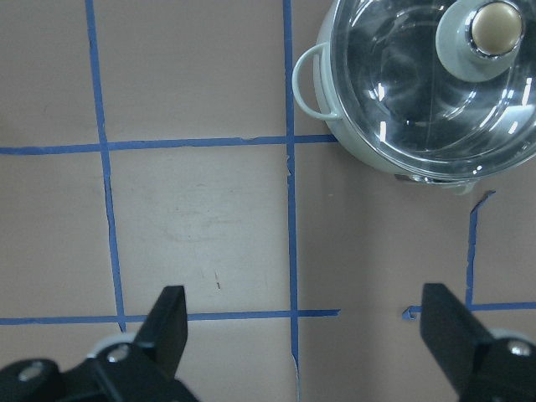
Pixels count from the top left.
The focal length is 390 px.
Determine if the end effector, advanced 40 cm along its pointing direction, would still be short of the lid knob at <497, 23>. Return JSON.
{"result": false}
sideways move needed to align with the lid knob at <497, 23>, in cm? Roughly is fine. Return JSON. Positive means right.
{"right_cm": 15}
